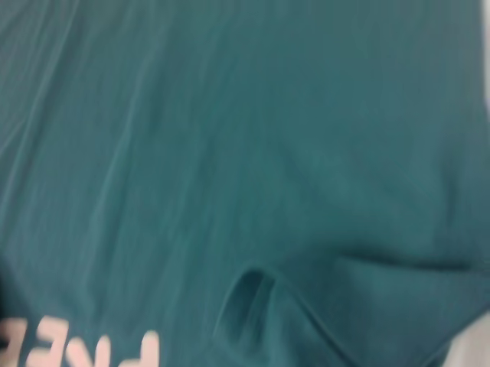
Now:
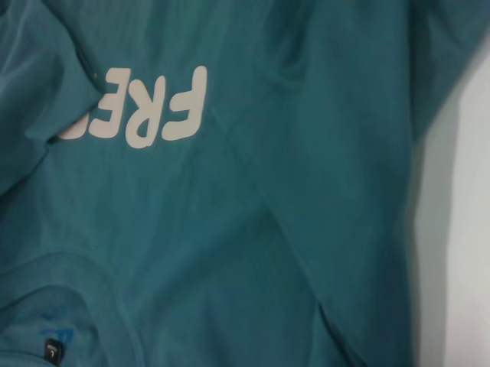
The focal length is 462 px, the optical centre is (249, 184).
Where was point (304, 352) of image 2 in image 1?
out of view
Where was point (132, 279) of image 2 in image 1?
out of view
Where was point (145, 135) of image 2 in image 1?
out of view
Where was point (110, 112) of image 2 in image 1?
out of view
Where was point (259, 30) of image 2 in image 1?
[215, 295]
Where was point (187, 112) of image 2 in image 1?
out of view
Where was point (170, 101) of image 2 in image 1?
[116, 364]
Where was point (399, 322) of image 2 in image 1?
out of view
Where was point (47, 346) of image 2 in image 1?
out of view
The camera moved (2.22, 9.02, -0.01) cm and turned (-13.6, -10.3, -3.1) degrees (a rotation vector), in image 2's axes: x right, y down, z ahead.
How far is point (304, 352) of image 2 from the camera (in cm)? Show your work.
Match in image 1: out of view, so can't triangulate
Depth ≈ 22.0 cm
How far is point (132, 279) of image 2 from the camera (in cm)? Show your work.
Match in image 1: out of view, so can't triangulate
Depth ≈ 29.3 cm
